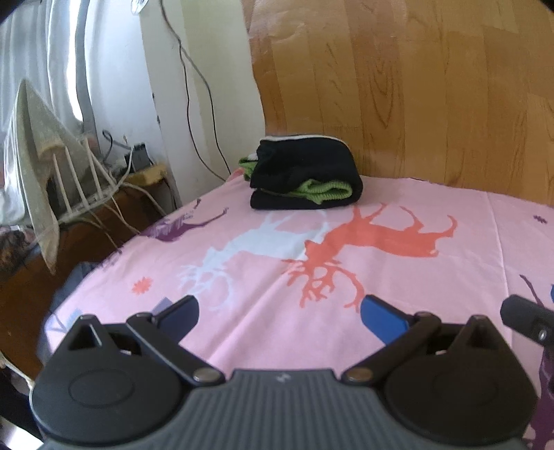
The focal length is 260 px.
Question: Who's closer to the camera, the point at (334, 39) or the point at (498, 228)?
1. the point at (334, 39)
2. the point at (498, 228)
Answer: 2

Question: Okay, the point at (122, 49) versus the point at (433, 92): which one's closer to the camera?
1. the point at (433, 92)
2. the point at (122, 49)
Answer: 1

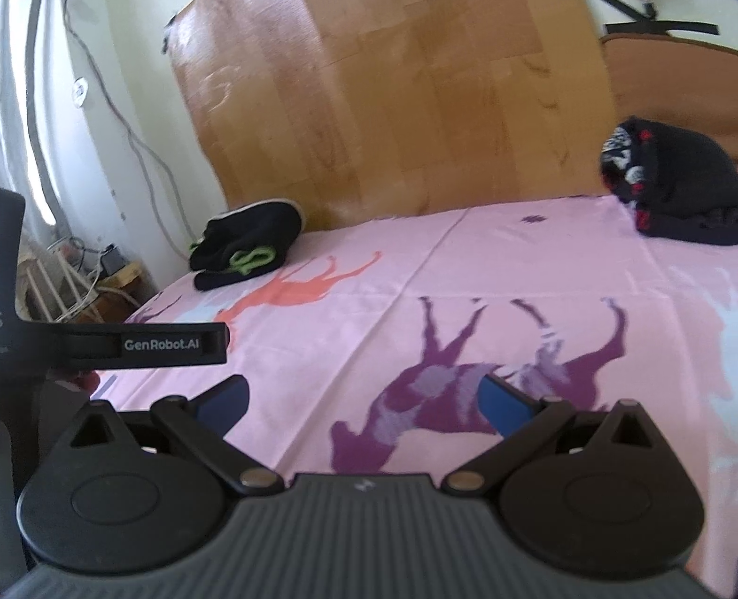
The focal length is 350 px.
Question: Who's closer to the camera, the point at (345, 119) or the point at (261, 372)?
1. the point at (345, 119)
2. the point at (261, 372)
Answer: 2

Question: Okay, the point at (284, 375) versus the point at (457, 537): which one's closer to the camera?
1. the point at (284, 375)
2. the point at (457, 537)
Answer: 2

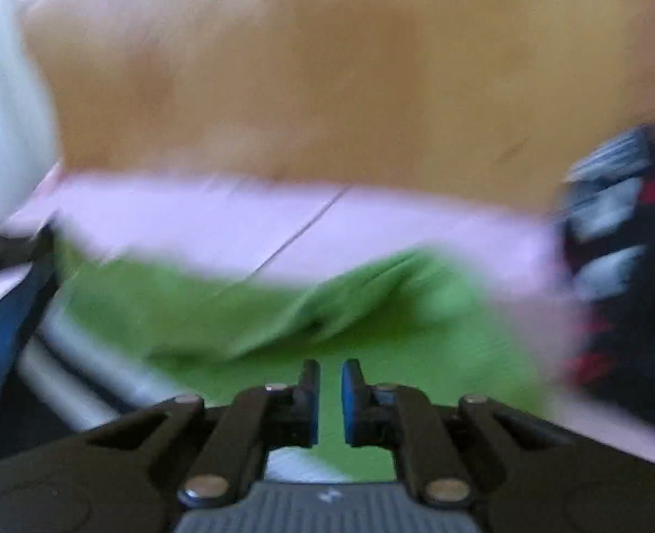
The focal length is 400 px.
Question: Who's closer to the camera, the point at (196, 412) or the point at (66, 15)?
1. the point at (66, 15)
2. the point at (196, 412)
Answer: 2

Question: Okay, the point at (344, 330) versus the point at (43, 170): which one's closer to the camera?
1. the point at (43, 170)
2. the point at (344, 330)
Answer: 2

